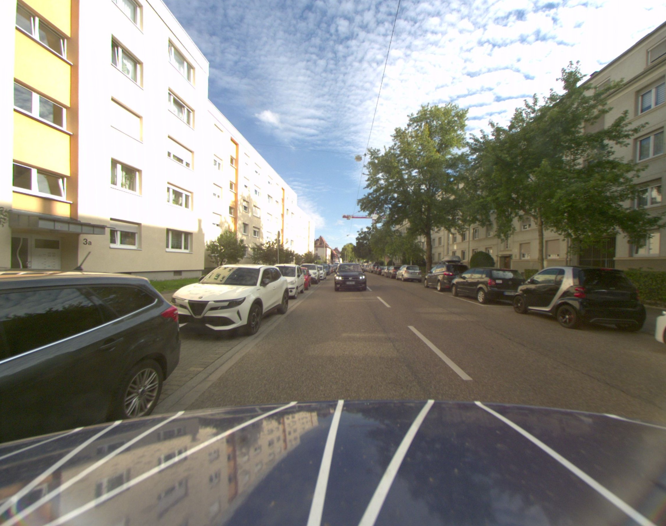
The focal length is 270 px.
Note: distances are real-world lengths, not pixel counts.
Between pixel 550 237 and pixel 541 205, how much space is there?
49.0 feet

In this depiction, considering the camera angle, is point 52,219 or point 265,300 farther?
point 52,219

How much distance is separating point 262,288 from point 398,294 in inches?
337

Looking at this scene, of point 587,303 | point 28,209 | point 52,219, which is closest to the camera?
point 587,303

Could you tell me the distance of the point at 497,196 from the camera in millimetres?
14323

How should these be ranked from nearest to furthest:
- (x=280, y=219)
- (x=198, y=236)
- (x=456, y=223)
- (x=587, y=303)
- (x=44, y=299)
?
(x=44, y=299), (x=587, y=303), (x=198, y=236), (x=456, y=223), (x=280, y=219)

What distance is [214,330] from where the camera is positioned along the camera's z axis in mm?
5318

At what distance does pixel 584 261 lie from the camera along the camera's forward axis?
826 inches

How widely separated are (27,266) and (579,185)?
70.3 ft

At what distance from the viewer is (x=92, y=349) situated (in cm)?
222

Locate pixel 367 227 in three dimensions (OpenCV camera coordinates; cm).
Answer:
(1048, -1061, 7967)

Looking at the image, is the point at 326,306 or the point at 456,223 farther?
the point at 456,223

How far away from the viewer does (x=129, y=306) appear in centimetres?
279

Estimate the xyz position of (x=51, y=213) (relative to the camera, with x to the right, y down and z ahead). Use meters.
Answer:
(-10.66, -1.89, 10.55)

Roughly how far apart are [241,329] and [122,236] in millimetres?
12377

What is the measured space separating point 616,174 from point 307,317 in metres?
13.3

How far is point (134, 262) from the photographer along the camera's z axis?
45.2 ft

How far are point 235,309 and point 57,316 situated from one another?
3.47m

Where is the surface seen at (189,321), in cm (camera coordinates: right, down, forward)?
(-277, 114, 527)

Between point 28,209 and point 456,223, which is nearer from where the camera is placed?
point 28,209

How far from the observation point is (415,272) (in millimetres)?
23722

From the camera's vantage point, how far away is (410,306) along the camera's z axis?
970cm

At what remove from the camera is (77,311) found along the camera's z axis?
2.28m
